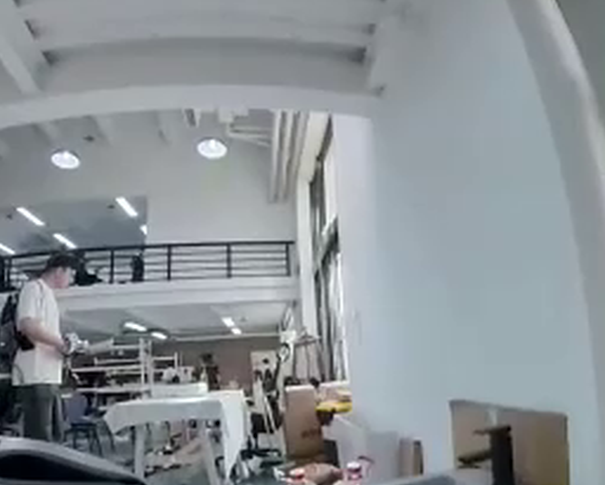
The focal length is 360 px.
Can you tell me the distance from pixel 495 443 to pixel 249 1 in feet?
7.233

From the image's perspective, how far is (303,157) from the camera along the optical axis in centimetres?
520.7

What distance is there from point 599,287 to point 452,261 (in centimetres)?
63.3

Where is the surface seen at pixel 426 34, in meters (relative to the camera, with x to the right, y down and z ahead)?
(0.524, -0.979, 1.522)

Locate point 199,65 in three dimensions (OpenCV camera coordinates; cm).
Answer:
(-60.1, -101.7, 203.9)

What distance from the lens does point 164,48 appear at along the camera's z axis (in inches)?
80.19

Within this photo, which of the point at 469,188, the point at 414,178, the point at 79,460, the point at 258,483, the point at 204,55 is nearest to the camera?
the point at 79,460

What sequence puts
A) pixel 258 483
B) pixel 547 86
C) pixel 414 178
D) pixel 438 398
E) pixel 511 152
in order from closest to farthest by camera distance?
pixel 547 86, pixel 511 152, pixel 438 398, pixel 414 178, pixel 258 483

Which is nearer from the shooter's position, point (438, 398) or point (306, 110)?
point (438, 398)

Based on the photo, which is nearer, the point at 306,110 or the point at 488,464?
the point at 488,464

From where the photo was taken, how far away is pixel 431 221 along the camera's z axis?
1.449m

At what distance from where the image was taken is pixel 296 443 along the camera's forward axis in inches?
123.49

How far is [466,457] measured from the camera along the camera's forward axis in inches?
27.45

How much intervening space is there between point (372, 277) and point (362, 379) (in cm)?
82.0

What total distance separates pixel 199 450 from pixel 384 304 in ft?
4.506

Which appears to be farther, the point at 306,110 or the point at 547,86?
the point at 306,110

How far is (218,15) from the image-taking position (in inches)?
73.53

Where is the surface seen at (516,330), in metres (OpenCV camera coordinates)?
(0.587, 0.226, 0.847)

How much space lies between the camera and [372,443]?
5.523 ft

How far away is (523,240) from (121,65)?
224.7 centimetres

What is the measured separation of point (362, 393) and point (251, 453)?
1.337m

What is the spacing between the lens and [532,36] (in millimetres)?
882

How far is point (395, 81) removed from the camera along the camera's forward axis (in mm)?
1918
